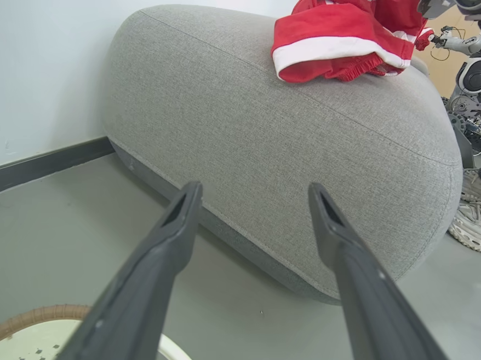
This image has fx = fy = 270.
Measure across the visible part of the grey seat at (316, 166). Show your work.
Actual span ≈ 52.3 cm
Edges: (102, 90), (452, 215)
Span in the image = √((452 − 102)² + (215 − 90)²) = 372 px
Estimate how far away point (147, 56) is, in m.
0.366
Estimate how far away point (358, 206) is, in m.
0.300
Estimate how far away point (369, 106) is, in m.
0.309
